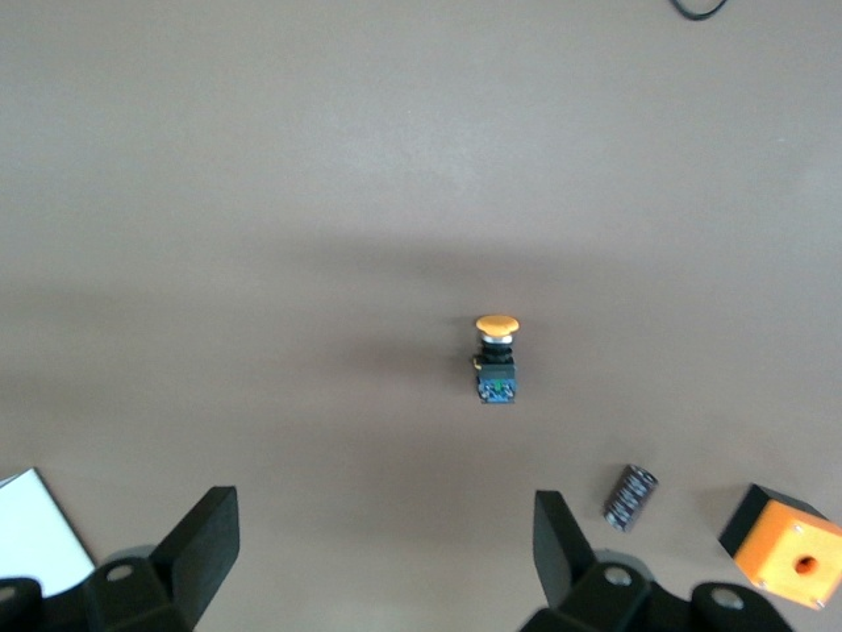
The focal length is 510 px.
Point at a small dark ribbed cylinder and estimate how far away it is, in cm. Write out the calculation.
Pixel: (636, 486)
Edge pixels: (612, 526), (644, 470)
Apparent size = sqrt((644 - 612)^2 + (526 - 470)^2) = 64 px
Real size ≈ 6.7 cm
Depth = focal length * real size / apparent size = 510 * 6.7 / 64 = 53.4 cm
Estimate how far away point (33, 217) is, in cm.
48.6
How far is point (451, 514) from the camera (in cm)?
54.6
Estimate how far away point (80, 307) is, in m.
0.505
